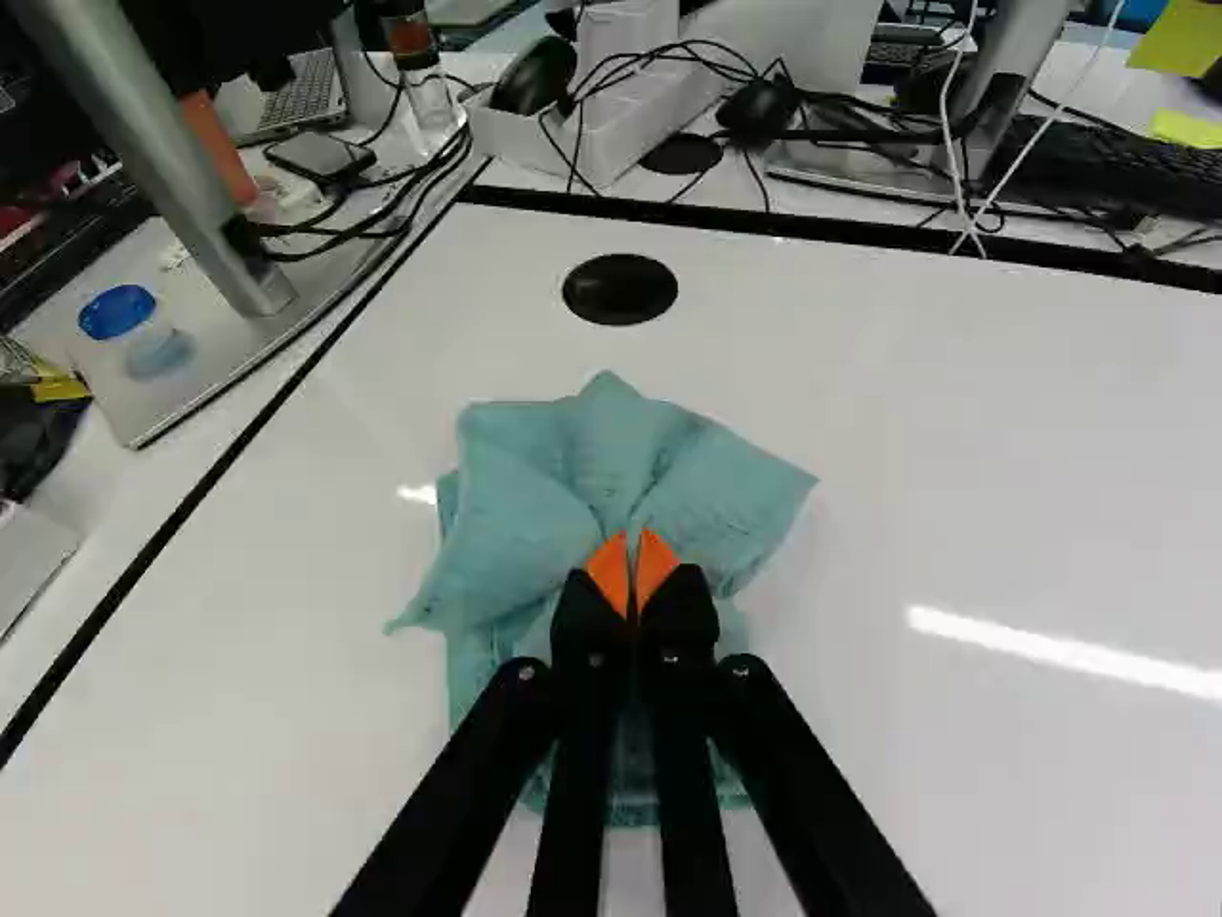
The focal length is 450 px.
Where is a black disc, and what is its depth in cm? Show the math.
Location: (613, 287)
Endpoints: (562, 289), (676, 289)
Span in the image = 676 - 562 = 114 px
Actual span ~ 8.6 cm
Distance = focal length * actual span / span in the image = 450 * 8.6 / 114 = 33.9 cm
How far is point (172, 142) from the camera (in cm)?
28.3
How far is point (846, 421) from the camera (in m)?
0.27
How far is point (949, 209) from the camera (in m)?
0.38
